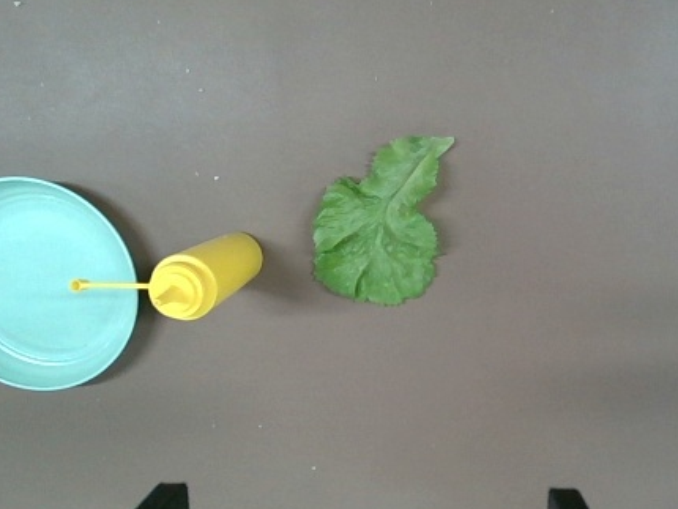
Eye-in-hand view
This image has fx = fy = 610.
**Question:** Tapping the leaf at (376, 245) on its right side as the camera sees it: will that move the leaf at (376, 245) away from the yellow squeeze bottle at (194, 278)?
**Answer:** no

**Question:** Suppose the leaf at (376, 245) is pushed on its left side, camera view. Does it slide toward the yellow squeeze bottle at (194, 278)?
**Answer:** no

